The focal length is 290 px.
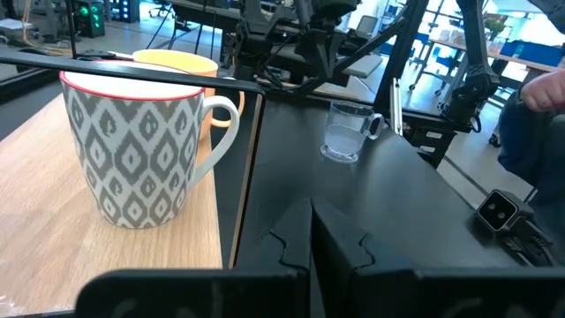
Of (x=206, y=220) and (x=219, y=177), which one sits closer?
(x=206, y=220)

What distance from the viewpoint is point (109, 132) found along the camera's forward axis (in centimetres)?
16.5

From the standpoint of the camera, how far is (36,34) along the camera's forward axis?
343.6cm

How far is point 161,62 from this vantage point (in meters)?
0.294

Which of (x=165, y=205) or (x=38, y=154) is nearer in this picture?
(x=165, y=205)

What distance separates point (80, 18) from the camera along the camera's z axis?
4008mm

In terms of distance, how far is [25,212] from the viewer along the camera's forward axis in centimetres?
20.8

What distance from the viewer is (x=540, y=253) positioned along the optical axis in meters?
0.334

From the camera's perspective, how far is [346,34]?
0.502 m

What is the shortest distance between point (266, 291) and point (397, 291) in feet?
0.065

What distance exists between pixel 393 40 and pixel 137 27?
5.315 metres

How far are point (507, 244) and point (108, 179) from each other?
44.7cm

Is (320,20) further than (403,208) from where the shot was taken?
Yes

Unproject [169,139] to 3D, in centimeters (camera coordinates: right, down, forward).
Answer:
(-7.3, -1.4, 18.1)

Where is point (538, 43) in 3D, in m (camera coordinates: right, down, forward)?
(2.914, -1.359, 3.256)

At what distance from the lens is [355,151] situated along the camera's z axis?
488mm

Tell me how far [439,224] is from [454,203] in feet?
0.266
